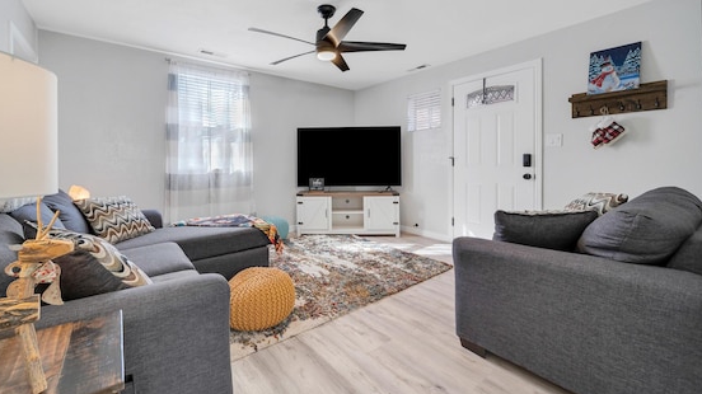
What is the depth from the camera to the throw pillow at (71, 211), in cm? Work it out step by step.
Edge pixels: (53, 194), (87, 233)
Actual size across the line of sight ~ 35.9 cm
Size in the image = sqrt((87 - 53)**2 + (233 - 194)**2) = 52 px
Focal length ~ 310 px
Distance from the camera = focal length * actual size / size in the image = 310 * 35.9 / 52 = 214.0 cm
